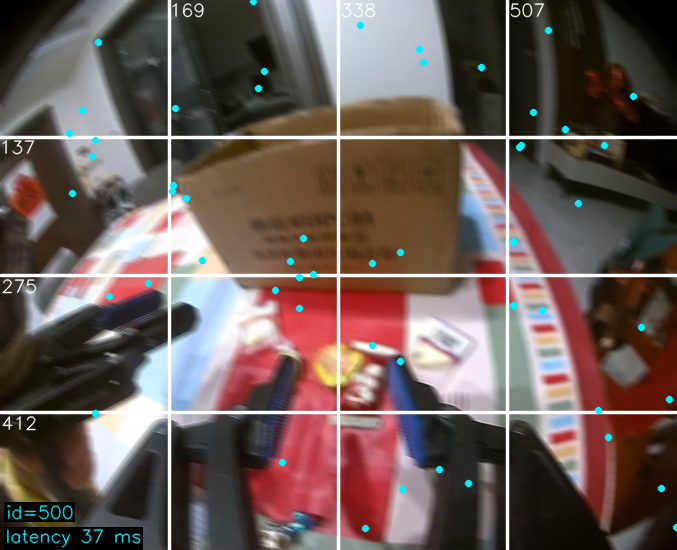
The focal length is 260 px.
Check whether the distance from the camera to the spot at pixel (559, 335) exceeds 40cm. no
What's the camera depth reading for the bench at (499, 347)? approximately 18.2cm
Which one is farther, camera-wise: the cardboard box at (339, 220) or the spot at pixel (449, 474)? the cardboard box at (339, 220)
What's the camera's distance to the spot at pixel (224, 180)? approximately 17.4cm
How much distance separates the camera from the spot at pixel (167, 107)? approximately 115.1cm
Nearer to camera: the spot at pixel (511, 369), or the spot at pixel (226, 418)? the spot at pixel (226, 418)
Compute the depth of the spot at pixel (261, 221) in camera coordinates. approximately 20.2cm
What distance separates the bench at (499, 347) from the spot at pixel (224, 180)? approximately 25.6cm
